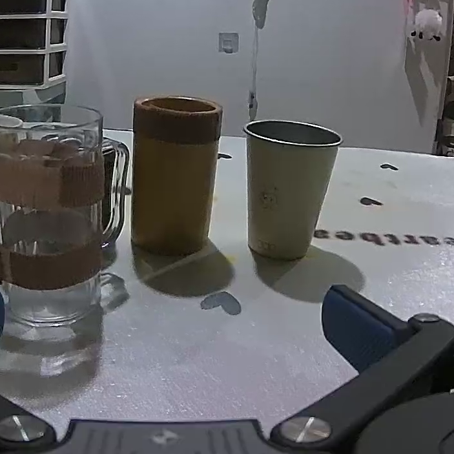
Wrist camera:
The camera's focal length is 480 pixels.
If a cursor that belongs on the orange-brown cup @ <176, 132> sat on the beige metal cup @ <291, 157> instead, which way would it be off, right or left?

right

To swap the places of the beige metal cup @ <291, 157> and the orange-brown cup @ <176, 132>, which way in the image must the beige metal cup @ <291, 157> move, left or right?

left

